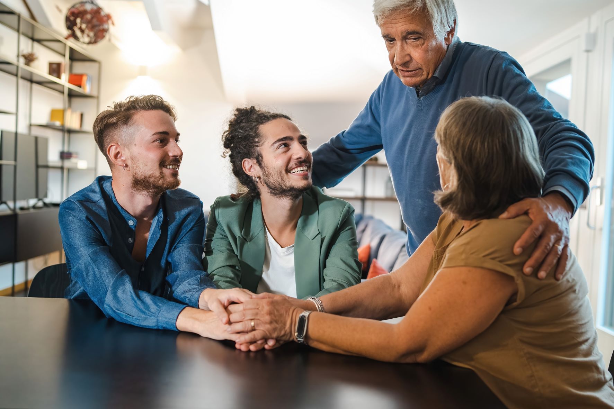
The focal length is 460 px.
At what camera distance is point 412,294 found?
131 cm

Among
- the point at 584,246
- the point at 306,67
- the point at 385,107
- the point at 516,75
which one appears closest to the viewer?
the point at 516,75

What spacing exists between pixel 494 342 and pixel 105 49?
22.6ft

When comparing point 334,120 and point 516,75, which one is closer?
point 516,75

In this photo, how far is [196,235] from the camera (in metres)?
1.66

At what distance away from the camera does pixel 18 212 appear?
176 inches

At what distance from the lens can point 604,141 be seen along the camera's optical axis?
3293 mm

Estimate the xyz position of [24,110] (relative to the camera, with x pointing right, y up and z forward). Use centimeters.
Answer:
(-318, 106, 523)

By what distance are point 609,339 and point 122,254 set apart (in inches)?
133

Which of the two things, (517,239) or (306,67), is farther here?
(306,67)

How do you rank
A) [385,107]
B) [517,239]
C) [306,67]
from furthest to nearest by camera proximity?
[306,67], [385,107], [517,239]

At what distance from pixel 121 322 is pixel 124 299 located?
68mm

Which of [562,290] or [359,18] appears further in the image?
[359,18]

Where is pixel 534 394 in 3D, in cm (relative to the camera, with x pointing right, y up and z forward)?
(45, -37, 91)

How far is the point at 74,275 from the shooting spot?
55.1 inches

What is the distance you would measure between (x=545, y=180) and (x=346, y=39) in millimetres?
4319

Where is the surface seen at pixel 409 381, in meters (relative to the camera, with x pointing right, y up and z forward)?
(0.19, -0.33, 0.86)

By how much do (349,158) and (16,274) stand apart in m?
4.65

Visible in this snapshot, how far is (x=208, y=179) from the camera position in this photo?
261 inches

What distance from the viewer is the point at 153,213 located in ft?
5.48

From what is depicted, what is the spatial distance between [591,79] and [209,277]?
3.30 meters

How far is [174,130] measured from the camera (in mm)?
1724

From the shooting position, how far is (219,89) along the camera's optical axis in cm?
652
